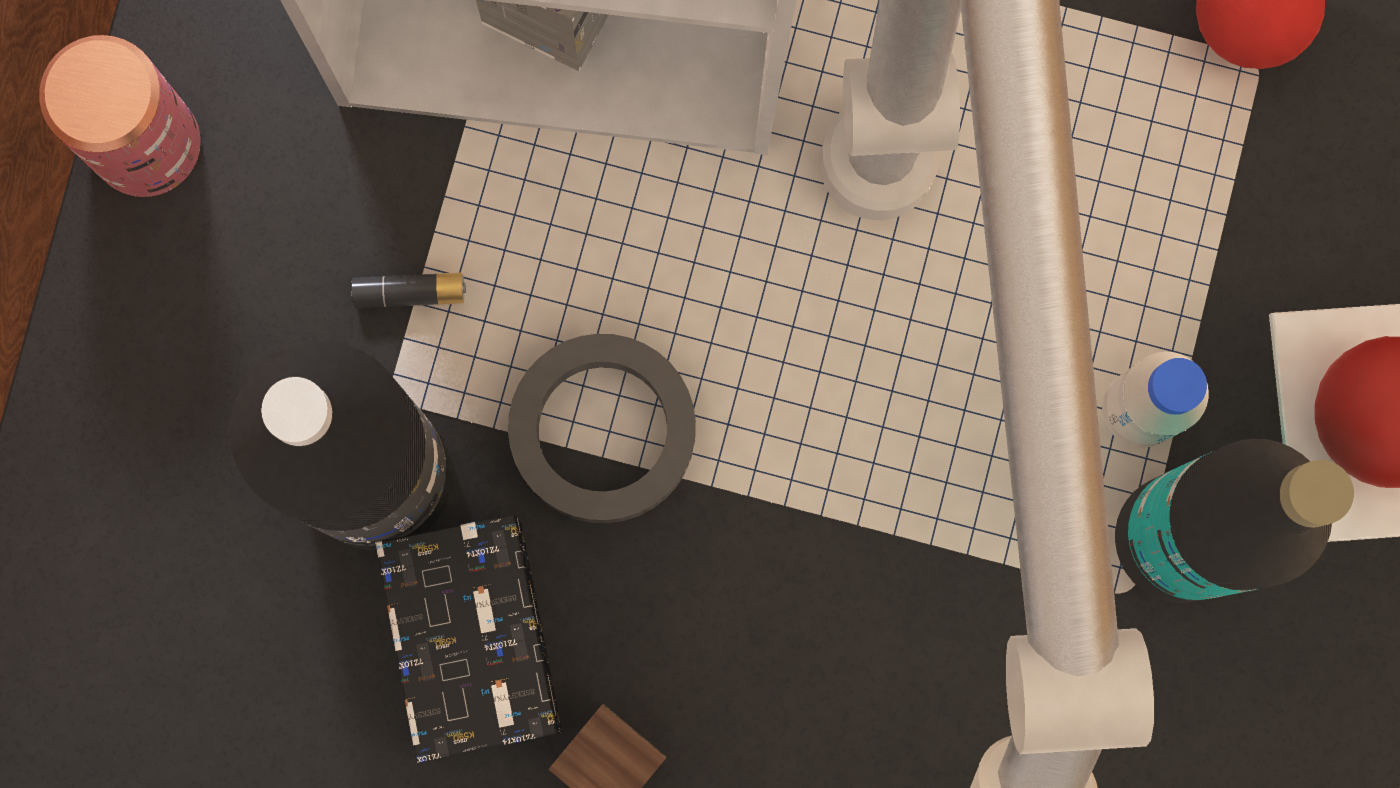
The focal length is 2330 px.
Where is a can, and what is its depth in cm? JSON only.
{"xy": [120, 115], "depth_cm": 127.5}
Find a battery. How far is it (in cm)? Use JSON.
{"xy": [408, 290], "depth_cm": 136.8}
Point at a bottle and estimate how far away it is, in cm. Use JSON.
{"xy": [1231, 521], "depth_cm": 115.5}
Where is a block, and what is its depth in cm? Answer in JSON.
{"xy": [607, 755], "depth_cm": 130.7}
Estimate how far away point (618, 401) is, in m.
1.38
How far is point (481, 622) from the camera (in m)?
1.29
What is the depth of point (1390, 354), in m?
1.25
